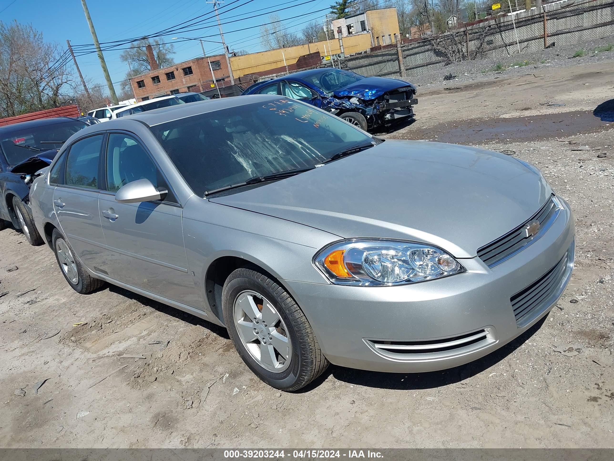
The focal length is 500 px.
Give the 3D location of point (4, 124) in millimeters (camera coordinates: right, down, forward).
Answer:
(-16844, -5920, 27797)

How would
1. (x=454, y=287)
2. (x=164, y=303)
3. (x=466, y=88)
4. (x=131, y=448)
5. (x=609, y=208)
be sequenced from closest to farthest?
(x=454, y=287), (x=131, y=448), (x=164, y=303), (x=609, y=208), (x=466, y=88)

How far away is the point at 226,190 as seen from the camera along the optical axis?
10.6ft

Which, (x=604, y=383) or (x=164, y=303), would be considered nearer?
(x=604, y=383)

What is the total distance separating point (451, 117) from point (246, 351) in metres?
9.63

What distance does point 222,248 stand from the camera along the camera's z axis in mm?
2902

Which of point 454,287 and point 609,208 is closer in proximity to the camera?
point 454,287

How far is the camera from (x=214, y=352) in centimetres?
367

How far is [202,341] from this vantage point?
386 cm

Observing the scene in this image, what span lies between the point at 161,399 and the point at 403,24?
84563 mm

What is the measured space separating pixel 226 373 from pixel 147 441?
668 millimetres

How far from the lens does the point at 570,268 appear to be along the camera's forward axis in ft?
9.98

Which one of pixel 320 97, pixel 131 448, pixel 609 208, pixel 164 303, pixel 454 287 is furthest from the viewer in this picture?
pixel 320 97

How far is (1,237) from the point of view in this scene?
29.7 feet

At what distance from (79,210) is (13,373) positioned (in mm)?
1411

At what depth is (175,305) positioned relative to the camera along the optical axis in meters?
3.67

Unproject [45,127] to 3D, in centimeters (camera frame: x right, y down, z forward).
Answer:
(-437, -173, 833)

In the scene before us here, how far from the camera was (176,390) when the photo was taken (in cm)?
332

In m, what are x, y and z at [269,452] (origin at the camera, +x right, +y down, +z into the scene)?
(-0.19, 1.16, 2.60)

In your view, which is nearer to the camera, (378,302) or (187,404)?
(378,302)

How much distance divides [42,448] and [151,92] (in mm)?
71688

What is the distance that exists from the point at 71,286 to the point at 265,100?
3.07 m

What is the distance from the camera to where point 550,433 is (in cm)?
233
